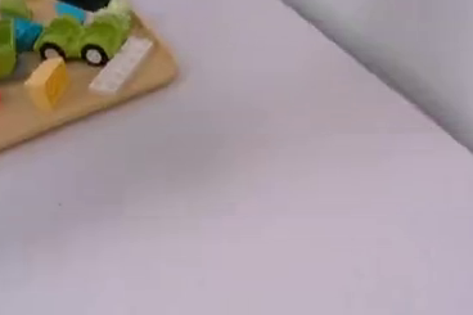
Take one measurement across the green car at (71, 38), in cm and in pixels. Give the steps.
Actual size ≈ 9.6 cm
Opposite edges: (37, 38), (125, 38)
Size in pixels = 125 - 37 = 88 px
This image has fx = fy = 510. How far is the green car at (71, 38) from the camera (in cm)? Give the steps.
Distance from the camera = focal length × actual size / size in pixels = 510 × 9.6 / 88 = 55.6 cm
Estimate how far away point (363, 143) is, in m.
0.48
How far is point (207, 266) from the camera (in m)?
0.40
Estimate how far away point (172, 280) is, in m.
0.39
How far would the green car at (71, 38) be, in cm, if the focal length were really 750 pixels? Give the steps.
Distance from the camera = focal length × actual size / size in pixels = 750 × 9.6 / 88 = 81.8 cm
